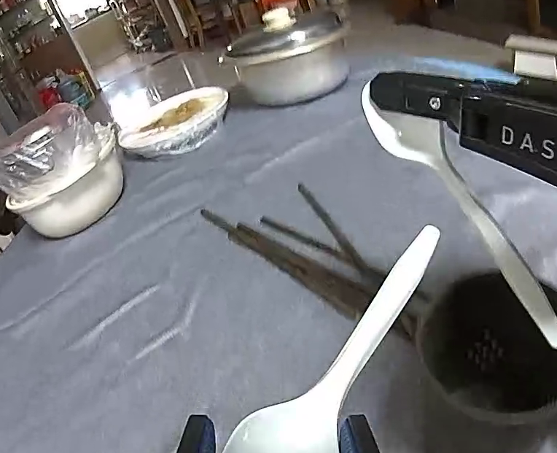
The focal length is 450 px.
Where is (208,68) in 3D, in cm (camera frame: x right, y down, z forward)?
(-55.2, -129.6, 344.2)

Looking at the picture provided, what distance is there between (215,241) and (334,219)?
0.404 feet

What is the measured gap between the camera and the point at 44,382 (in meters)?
0.36

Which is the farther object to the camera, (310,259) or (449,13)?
(449,13)

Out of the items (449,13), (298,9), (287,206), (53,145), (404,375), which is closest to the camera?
(404,375)

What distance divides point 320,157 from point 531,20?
7.378 feet

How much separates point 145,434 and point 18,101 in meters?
3.29

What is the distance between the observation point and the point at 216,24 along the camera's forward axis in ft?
13.68

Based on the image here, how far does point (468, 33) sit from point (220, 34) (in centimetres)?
250.0

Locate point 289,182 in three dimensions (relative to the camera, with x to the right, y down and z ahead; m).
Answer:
(0.012, -0.050, 0.505)

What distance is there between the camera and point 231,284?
15.70 inches

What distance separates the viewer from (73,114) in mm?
537

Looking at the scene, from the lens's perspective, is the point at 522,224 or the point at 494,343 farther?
the point at 522,224

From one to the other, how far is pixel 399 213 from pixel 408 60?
1.465 ft

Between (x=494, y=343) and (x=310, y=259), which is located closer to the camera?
(x=494, y=343)

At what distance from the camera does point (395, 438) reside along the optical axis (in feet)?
0.80

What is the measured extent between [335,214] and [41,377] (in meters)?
0.33

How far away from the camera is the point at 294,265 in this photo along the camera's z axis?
1.277ft

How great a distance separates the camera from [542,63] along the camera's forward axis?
1.74 metres

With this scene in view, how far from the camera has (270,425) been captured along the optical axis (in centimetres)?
12.1

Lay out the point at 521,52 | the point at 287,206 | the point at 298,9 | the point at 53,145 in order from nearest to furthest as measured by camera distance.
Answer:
the point at 287,206
the point at 53,145
the point at 521,52
the point at 298,9

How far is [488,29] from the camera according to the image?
2.40 metres

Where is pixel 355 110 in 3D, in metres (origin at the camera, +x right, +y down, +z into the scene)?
(0.108, -0.167, 0.617)
